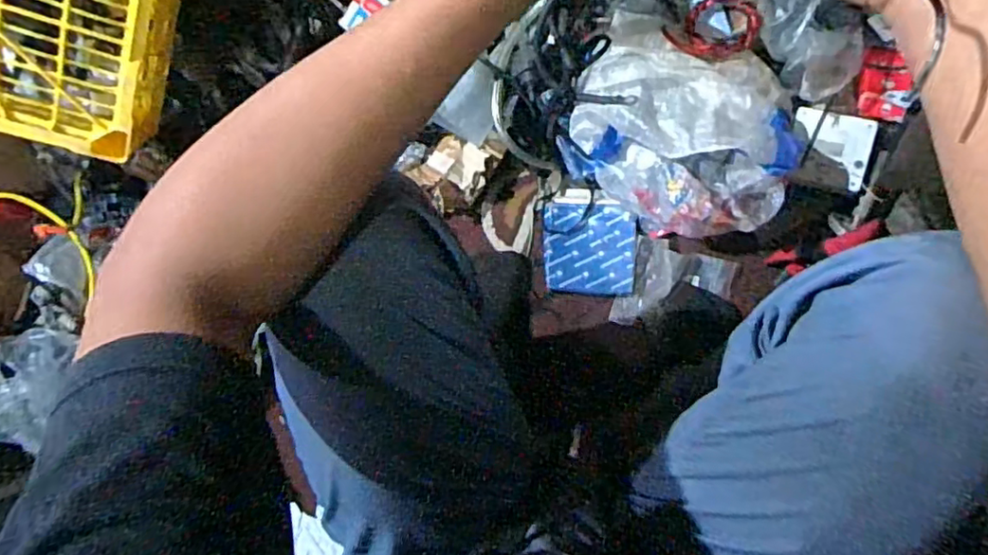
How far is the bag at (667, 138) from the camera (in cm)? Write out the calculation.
Edges: (578, 79), (797, 164)
True span ≈ 26.7 cm
Apparent span = √((797 − 578)² + (164 − 79)²) = 235 px
Focal length ≈ 610 px
Distance from the camera = focal length × true span ÷ apparent span = 610 × 26.7 ÷ 235 = 69.3 cm
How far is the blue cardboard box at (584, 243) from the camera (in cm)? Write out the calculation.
Edges: (586, 190), (587, 296)
True span ≈ 13.4 cm
Apparent span = √((587 − 586)² + (296 − 190)²) = 106 px
Distance from the camera = focal length × true span ÷ apparent span = 610 × 13.4 ÷ 106 = 77.1 cm
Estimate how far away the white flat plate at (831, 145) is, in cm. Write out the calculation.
Edges: (795, 117), (877, 135)
True span ≈ 9.8 cm
Apparent span = √((877 − 795)² + (135 − 117)²) = 84 px
Distance from the camera = focal length × true span ÷ apparent span = 610 × 9.8 ÷ 84 = 71.2 cm
